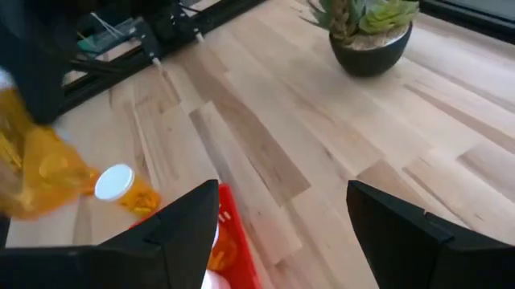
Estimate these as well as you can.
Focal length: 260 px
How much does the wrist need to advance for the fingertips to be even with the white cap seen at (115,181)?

Approx. 6.4 inches.

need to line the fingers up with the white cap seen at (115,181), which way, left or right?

I'd say left.

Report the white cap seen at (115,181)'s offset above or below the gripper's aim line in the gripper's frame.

Move the gripper 3.4 inches down.

